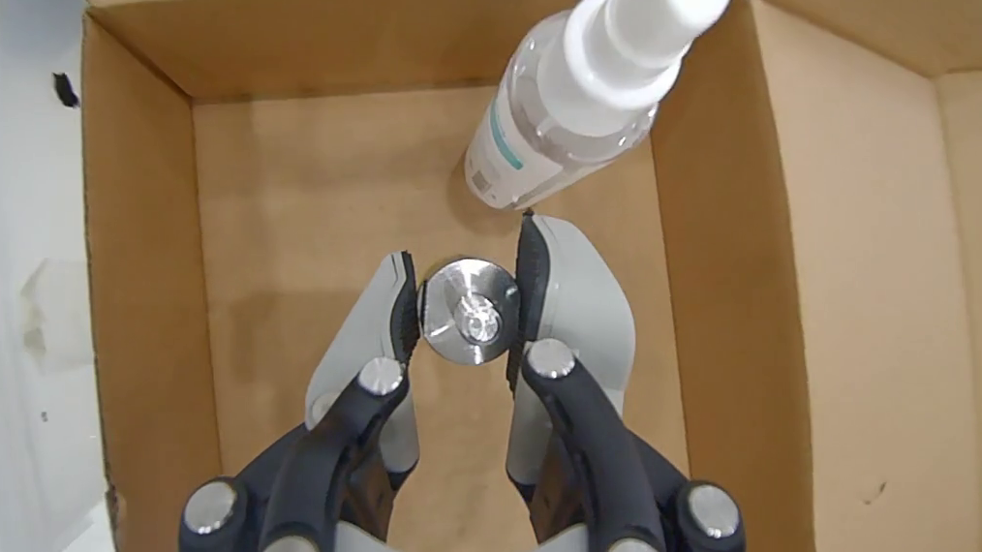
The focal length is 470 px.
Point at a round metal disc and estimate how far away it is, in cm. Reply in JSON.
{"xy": [483, 317], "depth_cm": 11.5}
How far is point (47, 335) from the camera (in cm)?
11.0
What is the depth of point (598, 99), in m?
0.097
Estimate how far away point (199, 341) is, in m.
0.180
